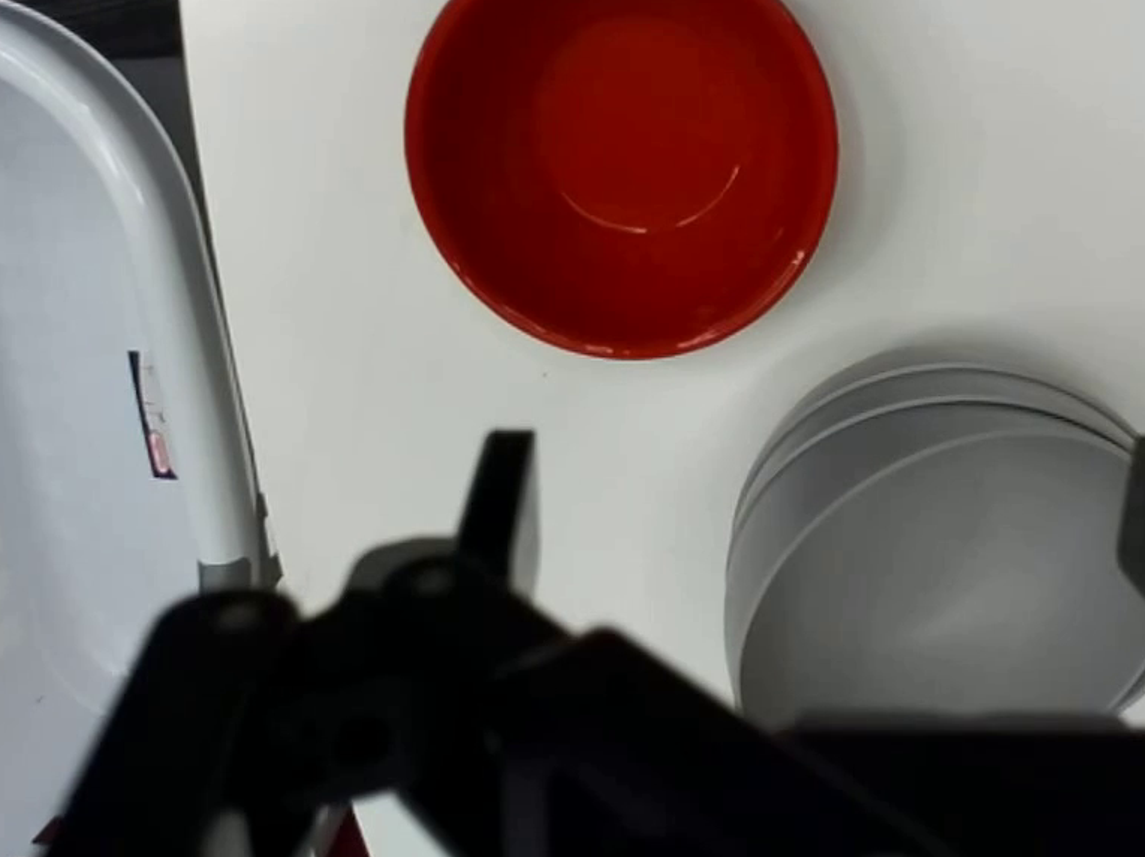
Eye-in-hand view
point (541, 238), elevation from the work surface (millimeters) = 18
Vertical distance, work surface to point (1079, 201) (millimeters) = 0
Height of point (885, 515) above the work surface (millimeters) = 20
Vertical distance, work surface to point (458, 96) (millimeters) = 38
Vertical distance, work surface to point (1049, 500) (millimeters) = 19
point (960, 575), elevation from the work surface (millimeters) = 18
